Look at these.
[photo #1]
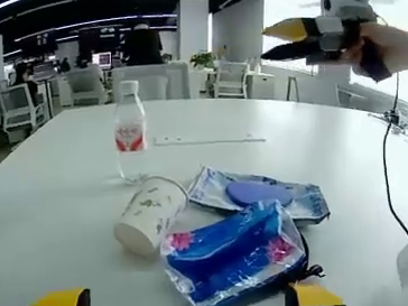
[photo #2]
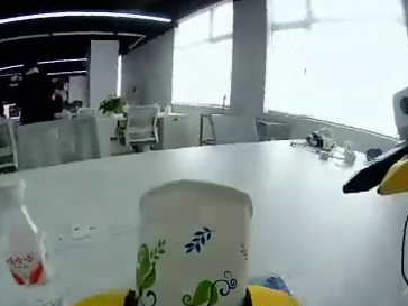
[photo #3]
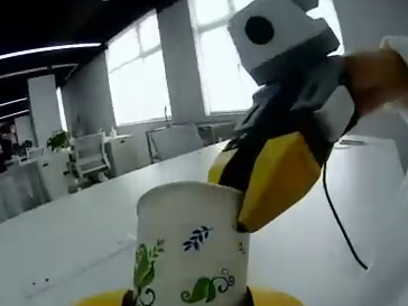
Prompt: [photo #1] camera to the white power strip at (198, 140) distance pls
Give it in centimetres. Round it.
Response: 61 cm

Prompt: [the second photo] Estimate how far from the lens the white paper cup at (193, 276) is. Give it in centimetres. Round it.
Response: 8 cm

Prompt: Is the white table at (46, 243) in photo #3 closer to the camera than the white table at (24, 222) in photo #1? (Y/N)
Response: N

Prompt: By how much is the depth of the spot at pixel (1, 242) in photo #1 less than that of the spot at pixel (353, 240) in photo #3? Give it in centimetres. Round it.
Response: 15 cm

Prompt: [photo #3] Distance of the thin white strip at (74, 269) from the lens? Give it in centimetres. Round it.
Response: 40 cm

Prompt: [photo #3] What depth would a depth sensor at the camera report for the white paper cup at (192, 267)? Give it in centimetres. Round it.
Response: 9 cm

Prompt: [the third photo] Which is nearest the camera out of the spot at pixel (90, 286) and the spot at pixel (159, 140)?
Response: the spot at pixel (90, 286)

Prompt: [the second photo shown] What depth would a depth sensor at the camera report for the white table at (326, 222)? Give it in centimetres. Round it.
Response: 49 cm

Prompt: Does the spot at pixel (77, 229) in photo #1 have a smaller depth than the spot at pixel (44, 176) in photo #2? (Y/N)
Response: Y

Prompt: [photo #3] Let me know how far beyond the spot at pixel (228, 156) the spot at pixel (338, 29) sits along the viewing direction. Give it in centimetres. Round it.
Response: 147 cm

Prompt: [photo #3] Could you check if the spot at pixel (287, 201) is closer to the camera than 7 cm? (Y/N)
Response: N

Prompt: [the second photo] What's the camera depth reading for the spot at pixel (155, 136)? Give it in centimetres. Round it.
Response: 346 cm

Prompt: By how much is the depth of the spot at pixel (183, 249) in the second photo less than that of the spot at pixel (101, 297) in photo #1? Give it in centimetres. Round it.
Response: 10 cm

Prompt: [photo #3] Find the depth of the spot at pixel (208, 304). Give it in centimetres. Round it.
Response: 8 cm

